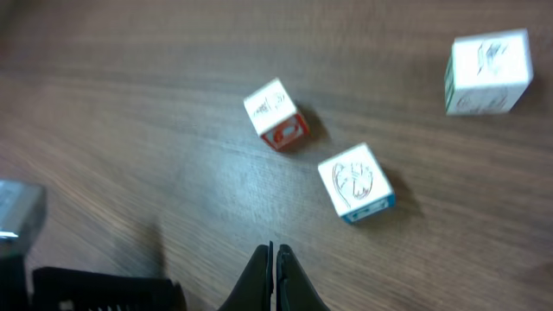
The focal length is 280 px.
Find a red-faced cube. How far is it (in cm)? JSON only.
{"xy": [277, 119], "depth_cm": 17.6}
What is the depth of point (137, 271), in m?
0.213
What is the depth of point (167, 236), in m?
0.214
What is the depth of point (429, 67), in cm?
17.9
